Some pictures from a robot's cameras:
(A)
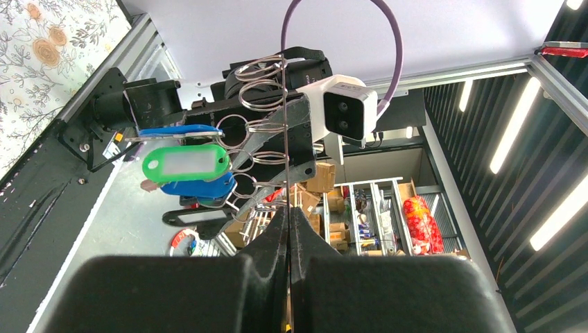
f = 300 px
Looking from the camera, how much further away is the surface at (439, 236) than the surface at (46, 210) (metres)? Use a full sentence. Relative to the camera, the surface at (439, 236) is deeper than the surface at (46, 210) by 3.59 meters.
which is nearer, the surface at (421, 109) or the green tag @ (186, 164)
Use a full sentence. Between the surface at (421, 109) and the green tag @ (186, 164), the one closer to the camera is the green tag @ (186, 164).
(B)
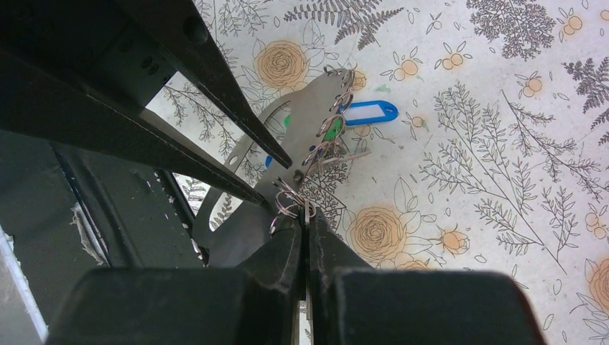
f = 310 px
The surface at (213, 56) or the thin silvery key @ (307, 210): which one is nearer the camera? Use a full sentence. Between the surface at (213, 56) and the thin silvery key @ (307, 210), the lens is nearest to the surface at (213, 56).
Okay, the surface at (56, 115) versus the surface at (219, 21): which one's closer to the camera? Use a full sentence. The surface at (56, 115) and the surface at (219, 21) differ in depth, and the closer of them is the surface at (56, 115).
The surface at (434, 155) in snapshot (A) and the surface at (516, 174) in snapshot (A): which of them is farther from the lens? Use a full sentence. Comparing the surface at (434, 155) in snapshot (A) with the surface at (516, 174) in snapshot (A), the object at greater depth is the surface at (434, 155) in snapshot (A).
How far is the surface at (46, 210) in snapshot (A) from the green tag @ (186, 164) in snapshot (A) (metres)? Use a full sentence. The direct distance between the surface at (46, 210) in snapshot (A) and the green tag @ (186, 164) in snapshot (A) works out to 0.37 meters.
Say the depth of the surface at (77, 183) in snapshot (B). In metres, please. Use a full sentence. The camera is separated from the surface at (77, 183) in snapshot (B) by 0.23 meters.
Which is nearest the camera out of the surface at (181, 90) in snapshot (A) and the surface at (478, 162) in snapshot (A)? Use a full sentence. Of the two, the surface at (181, 90) in snapshot (A) and the surface at (478, 162) in snapshot (A), the one nearest the camera is the surface at (181, 90) in snapshot (A).
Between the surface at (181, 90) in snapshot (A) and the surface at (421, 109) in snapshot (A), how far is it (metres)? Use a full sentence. The real-world distance between the surface at (421, 109) in snapshot (A) and the surface at (181, 90) in snapshot (A) is approximately 0.75 meters.
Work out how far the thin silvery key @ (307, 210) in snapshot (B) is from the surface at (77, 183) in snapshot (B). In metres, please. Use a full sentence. The vector from the thin silvery key @ (307, 210) in snapshot (B) to the surface at (77, 183) in snapshot (B) has a length of 0.20 meters.
